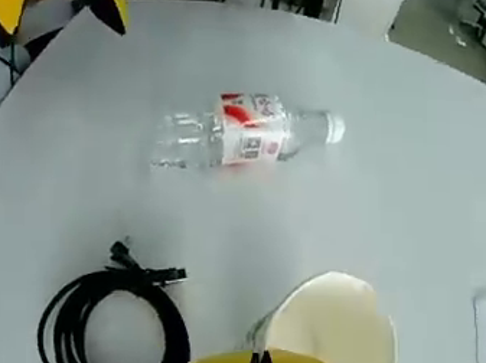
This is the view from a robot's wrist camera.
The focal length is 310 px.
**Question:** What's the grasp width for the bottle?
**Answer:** Looks like 5.8cm.

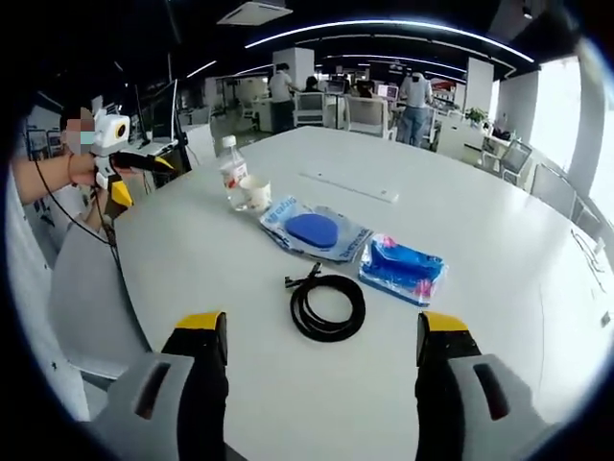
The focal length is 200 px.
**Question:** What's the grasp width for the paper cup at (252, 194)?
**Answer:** Looks like 5.8cm.

